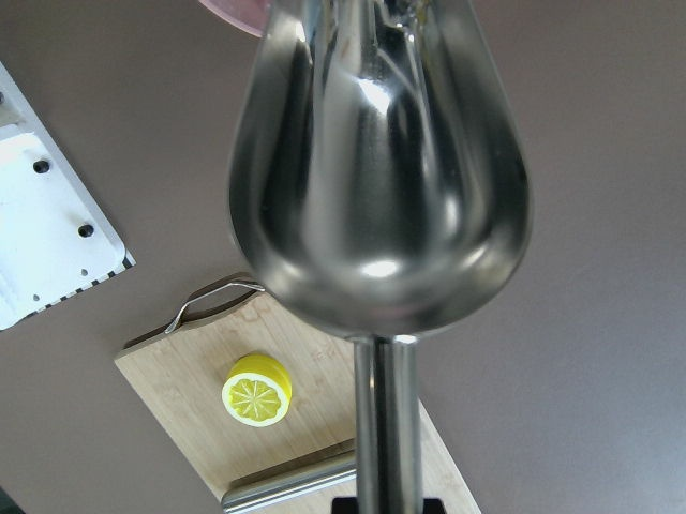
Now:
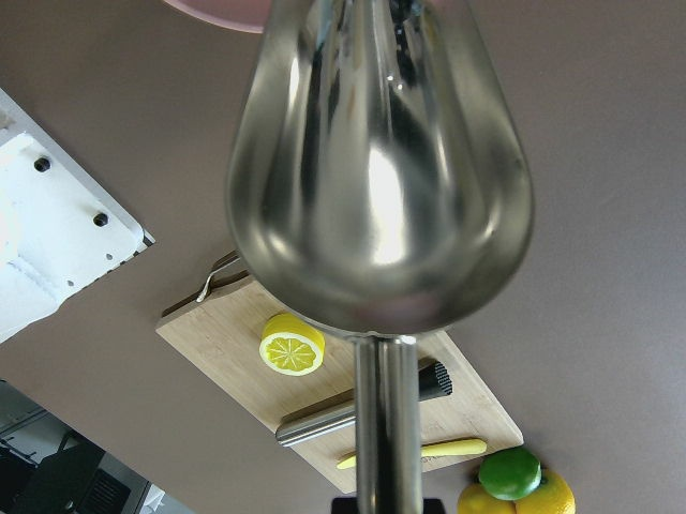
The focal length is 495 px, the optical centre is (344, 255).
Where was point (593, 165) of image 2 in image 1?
[572, 232]
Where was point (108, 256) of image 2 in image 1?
[84, 272]
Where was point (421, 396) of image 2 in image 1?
hidden
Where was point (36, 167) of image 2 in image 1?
[35, 168]
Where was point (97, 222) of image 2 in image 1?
[81, 232]
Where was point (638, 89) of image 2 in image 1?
[614, 163]
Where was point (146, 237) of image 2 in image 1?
[127, 258]
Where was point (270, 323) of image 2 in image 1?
[238, 364]
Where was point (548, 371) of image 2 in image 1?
[520, 452]
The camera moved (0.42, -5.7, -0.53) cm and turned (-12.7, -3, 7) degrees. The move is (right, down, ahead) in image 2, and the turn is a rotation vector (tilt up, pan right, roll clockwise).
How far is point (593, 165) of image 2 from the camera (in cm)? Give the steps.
Match in image 1: (572, 232)
Lens distortion: small
Without the rotation = (572, 232) rotated by (12.7, 3, -7) degrees = (603, 85)
Disparity in y = 85 - 165 = -80 px
Pixels from centre = 85 - 255 = -170 px
Depth = (focal length * move down - pixels from centre * move ahead) / disparity = (495 * (-5.7) - (-170) * (-0.53)) / (-80) = (-2821.5 - 90.1) / (-80) = -2911.6 / (-80) = 36.4 cm
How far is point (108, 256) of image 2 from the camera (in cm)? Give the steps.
Match in image 1: (84, 272)
Lens distortion: small
Without the rotation = (84, 272) rotated by (12.7, 3, -7) degrees = (111, 192)
Disparity in y = 192 - 256 = -64 px
Pixels from centre = 192 - 255 = -63 px
Depth = (focal length * move down - pixels from centre * move ahead) / disparity = (495 * (-5.7) - (-63) * (-0.53)) / (-64) = (-2821.5 - 33.39) / (-64) = -2854.89 / (-64) = 44.6 cm
